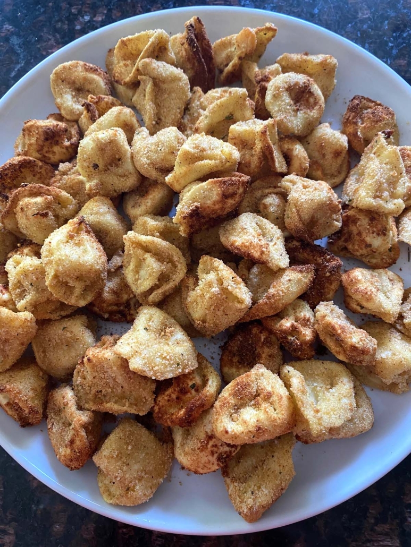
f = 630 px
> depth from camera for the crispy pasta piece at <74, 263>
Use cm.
About 24.6 centimetres.
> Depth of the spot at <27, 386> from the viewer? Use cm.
About 25.2 centimetres.
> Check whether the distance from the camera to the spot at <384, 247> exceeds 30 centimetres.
No.
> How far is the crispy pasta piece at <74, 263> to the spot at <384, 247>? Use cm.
About 12.5 centimetres.
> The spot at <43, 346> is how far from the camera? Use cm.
About 25.7 centimetres.
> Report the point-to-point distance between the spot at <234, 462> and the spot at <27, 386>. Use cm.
About 8.7 centimetres.
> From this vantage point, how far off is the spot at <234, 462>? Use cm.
About 24.7 centimetres.
